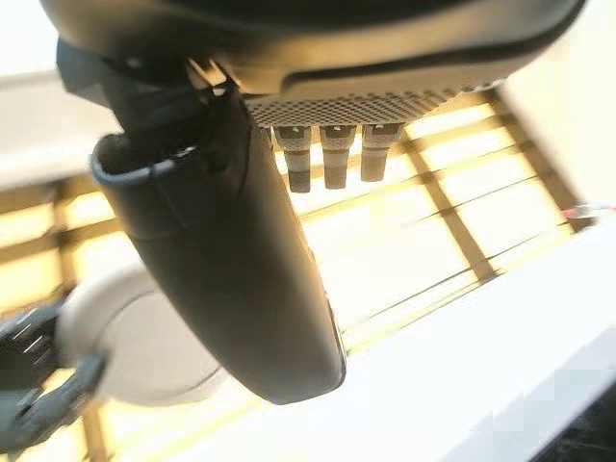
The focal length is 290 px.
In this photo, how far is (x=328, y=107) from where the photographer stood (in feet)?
0.23

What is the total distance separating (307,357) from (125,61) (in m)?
0.08

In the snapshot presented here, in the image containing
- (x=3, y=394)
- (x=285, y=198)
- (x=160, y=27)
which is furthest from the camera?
(x=3, y=394)

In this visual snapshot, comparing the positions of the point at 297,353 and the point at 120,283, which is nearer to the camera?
the point at 297,353

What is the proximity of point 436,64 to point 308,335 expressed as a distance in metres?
0.07

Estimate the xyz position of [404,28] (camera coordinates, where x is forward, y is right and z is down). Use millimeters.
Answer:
(45, 15, -32)

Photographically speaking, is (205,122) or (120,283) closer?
(205,122)

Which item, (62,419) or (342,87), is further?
(62,419)

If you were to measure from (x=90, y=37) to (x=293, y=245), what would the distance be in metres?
0.05

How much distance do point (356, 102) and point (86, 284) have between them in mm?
268

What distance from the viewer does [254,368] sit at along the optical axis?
3.08 inches

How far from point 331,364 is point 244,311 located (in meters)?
0.04

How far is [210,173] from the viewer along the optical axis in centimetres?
4.8

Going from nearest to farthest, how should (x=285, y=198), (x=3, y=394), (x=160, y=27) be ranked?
1. (x=160, y=27)
2. (x=285, y=198)
3. (x=3, y=394)

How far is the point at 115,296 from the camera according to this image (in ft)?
0.83

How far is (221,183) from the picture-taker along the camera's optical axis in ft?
0.16

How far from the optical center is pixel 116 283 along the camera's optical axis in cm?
25.0

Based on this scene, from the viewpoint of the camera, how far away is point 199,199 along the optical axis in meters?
0.05

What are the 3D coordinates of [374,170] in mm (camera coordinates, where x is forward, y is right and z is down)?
(155, 36, -37)

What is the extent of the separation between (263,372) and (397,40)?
8.0 cm

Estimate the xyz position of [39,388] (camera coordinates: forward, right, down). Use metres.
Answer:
(0.225, -0.208, 0.116)

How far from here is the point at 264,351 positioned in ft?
0.24

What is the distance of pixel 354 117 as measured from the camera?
78 mm
